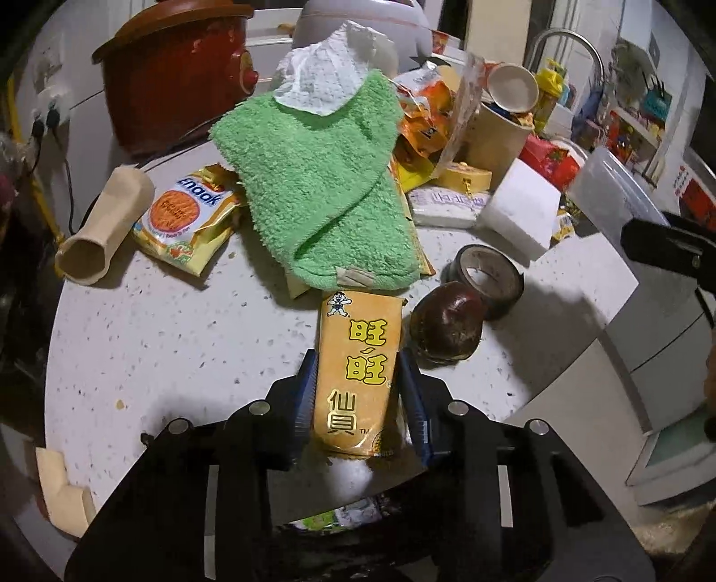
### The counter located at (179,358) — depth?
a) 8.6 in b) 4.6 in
b)

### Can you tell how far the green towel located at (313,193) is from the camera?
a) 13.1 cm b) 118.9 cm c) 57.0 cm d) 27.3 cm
a)

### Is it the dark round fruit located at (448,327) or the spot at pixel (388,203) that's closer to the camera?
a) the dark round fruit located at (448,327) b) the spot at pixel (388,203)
a)

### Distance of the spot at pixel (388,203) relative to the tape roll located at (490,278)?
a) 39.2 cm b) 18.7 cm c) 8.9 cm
c)

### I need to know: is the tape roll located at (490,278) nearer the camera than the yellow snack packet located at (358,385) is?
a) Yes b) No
b)

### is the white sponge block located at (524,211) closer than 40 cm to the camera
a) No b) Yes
b)

